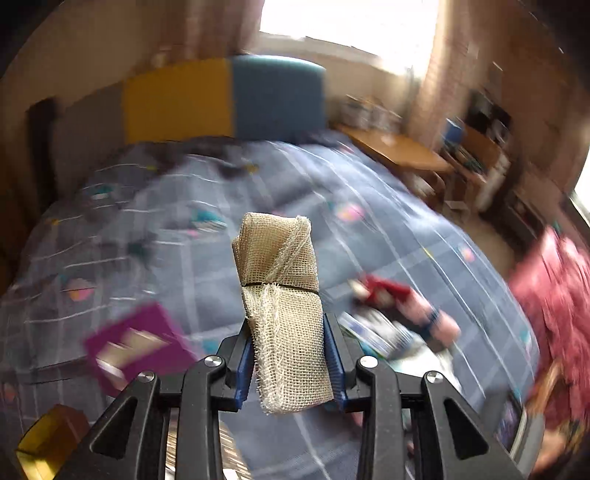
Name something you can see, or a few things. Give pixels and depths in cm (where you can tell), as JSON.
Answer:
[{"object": "beige mesh cloth roll", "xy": [284, 295]}, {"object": "wooden desk", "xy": [398, 151], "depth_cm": 87.1}]

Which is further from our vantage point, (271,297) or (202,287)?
(202,287)

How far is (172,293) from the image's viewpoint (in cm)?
33.9

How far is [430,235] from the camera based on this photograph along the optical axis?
1.699ft

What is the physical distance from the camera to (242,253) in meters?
0.117

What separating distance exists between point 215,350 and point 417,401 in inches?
11.44

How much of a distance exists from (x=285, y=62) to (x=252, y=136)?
32.7 cm

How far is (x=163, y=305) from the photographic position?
0.321 meters

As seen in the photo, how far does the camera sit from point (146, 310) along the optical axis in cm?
17.1

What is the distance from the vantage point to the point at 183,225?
17.34 inches

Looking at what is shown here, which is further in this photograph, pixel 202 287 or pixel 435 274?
pixel 435 274

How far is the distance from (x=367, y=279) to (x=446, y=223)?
1.419 feet

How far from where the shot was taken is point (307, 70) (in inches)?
25.15

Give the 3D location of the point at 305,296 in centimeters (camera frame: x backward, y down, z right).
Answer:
(-11.3, 2.0, 0.8)

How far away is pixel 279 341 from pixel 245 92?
31.93 inches

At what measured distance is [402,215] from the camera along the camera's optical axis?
0.524 metres

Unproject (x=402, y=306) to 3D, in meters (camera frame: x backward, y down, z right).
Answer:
(-0.347, 0.083, 0.192)
